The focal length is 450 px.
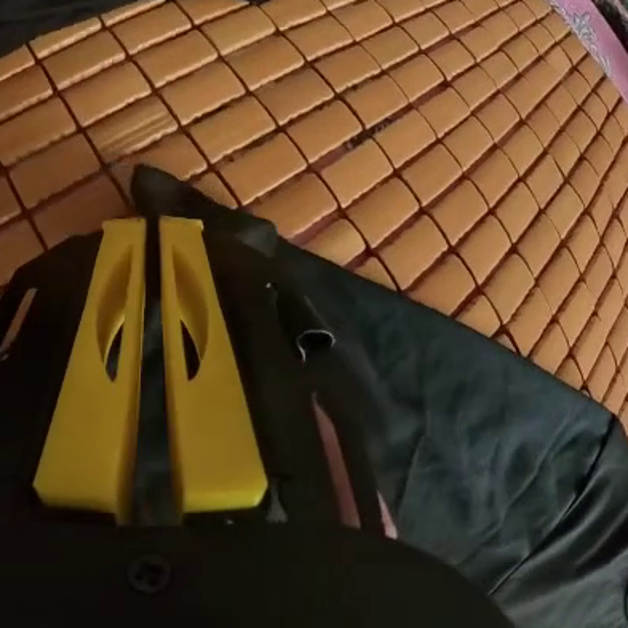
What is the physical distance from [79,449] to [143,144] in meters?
0.152

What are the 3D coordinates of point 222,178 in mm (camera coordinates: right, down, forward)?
(-38, -59, 186)

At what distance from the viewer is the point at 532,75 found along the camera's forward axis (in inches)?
11.31

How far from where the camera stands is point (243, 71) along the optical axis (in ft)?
0.648

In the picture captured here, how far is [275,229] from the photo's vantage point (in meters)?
0.186

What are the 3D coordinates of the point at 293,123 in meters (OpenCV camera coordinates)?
(-0.007, -0.090, 0.204)

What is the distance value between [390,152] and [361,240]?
0.052 meters

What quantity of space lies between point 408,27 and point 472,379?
0.666 ft

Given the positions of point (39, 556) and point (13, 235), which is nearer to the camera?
point (39, 556)

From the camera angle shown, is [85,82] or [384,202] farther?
[384,202]

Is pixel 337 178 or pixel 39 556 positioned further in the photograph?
pixel 337 178

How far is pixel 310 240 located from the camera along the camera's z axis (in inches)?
7.81

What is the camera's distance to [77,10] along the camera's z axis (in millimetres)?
159

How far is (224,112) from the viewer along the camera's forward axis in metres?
0.190

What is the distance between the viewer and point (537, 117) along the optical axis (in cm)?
27.8

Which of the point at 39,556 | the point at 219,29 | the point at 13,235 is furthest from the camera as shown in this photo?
the point at 219,29

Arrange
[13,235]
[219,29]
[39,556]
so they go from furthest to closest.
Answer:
[219,29] → [13,235] → [39,556]

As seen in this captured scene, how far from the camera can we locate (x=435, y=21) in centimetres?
25.7

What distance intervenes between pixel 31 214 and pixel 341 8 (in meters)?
0.210

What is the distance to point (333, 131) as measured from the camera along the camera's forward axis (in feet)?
0.689

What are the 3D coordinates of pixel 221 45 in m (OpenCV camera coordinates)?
(-0.040, -0.133, 0.194)

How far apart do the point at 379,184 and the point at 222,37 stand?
10.9 centimetres

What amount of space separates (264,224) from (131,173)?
61 millimetres
